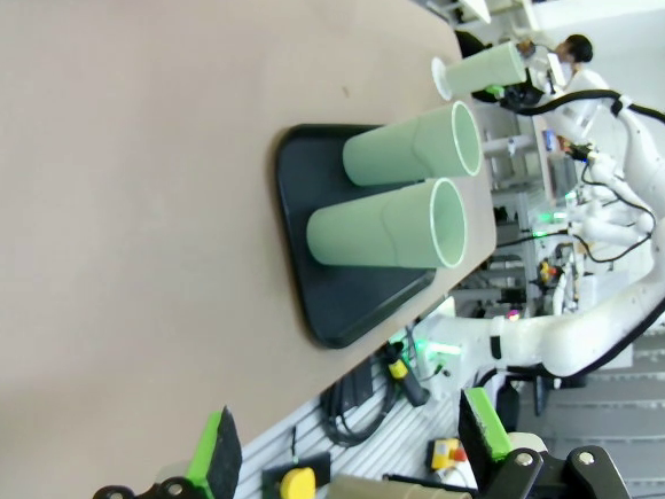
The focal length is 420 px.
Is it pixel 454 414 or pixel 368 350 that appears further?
pixel 454 414

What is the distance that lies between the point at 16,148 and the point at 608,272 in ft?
8.54

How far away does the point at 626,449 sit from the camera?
2688 millimetres

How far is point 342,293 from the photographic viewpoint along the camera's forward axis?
51.0cm

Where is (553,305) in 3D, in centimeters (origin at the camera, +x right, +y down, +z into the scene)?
(123.4, 31.2, 209.9)

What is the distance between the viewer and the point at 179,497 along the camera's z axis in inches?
3.36

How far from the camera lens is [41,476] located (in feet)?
0.72

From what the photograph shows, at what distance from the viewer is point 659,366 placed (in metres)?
3.36

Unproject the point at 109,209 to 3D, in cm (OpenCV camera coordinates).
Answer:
(-17.3, -3.1, 29.2)

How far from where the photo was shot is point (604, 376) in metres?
3.65

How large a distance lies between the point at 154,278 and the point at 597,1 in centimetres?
410.4

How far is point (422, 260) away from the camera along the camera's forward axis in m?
0.38

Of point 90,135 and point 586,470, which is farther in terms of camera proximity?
point 90,135

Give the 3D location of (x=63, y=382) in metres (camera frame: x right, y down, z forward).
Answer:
(-0.196, 0.097, 0.250)

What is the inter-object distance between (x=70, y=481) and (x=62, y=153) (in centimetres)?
25.0

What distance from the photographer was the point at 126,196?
0.30 metres

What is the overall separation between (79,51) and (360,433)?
75.3 centimetres

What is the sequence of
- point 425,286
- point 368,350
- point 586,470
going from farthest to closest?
point 425,286
point 368,350
point 586,470

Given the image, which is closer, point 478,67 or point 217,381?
point 217,381

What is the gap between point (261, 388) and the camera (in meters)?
0.40

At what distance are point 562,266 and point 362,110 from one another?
2233 millimetres

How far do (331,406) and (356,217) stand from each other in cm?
40.8

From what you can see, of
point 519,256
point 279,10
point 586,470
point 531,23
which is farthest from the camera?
point 531,23
